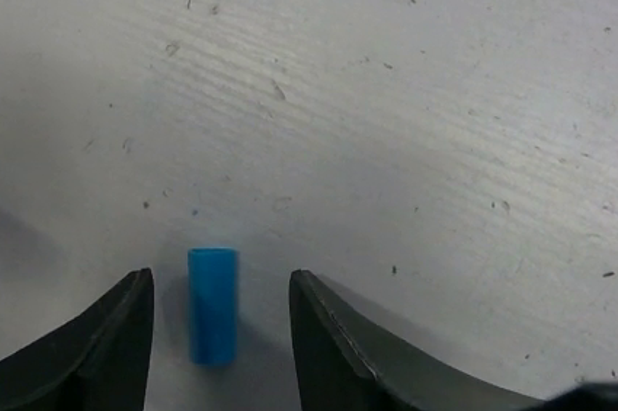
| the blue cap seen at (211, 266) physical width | 1.3 centimetres. |
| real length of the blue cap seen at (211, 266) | 3.1 centimetres. |
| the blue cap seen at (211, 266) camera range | 15.4 centimetres. |
